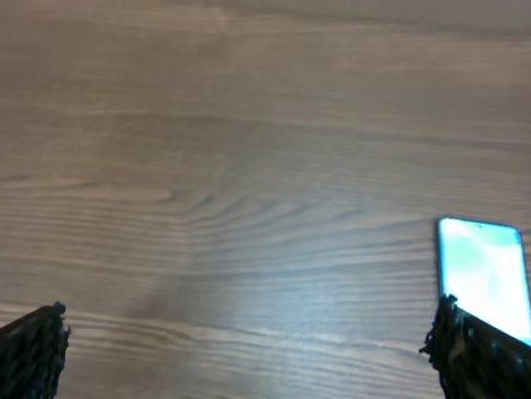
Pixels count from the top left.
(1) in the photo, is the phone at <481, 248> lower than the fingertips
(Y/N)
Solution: N.
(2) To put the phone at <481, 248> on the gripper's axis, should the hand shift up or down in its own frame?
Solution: Down.
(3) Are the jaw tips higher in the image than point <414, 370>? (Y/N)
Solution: Y.
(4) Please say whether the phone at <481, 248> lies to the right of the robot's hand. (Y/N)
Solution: Y
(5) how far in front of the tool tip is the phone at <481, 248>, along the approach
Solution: Approximately 20.8 cm.
